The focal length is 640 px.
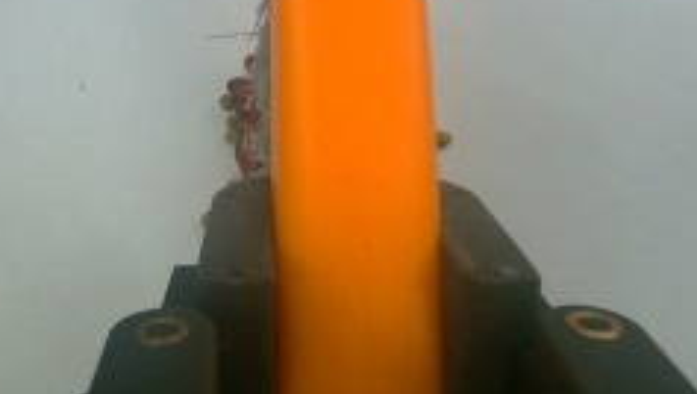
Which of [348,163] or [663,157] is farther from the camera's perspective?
[663,157]

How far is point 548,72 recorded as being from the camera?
0.22 m

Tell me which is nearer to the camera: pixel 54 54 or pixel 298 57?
pixel 298 57

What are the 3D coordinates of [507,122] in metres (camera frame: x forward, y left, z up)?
(0.217, -0.052, 0.024)

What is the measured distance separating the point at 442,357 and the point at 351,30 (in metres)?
0.04

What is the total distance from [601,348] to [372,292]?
24 mm

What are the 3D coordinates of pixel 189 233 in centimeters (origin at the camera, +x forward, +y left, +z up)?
(20.8, 5.3, -1.2)

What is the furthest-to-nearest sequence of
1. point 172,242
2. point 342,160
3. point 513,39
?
1. point 513,39
2. point 172,242
3. point 342,160

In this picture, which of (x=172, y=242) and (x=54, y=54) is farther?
(x=54, y=54)

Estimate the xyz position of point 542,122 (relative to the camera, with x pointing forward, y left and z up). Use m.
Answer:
(0.217, -0.063, 0.024)

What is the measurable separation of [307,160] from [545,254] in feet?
0.48

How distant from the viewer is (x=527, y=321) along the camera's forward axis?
0.07 metres

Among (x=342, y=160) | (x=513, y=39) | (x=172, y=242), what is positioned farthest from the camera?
(x=513, y=39)

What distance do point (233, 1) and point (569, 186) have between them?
0.14 metres

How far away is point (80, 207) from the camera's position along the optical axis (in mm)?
214

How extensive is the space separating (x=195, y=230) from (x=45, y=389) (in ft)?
0.23

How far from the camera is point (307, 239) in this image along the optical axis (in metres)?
0.07

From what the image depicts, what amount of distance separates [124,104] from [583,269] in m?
0.16

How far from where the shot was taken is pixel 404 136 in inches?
2.90

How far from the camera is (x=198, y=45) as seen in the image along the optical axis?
235 mm

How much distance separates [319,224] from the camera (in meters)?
0.07

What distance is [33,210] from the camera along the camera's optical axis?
0.21 meters

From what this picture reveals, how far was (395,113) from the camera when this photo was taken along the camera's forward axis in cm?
7.4
